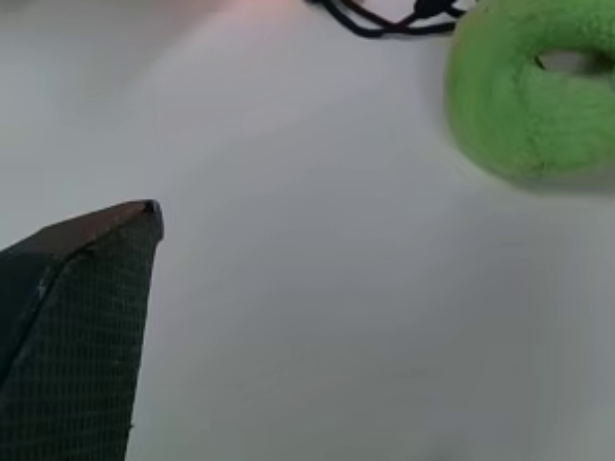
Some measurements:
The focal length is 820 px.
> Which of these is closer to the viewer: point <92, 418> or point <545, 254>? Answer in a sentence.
The nearer to the camera, of point <92, 418> and point <545, 254>, is point <92, 418>.
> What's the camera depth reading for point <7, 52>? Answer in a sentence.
Along the camera's viewing axis, point <7, 52> is 9.1 in out.
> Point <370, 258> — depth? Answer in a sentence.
Point <370, 258> appears at a camera distance of 7.1 in.
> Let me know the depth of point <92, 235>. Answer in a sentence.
From the lens, point <92, 235> is about 3.2 in away.
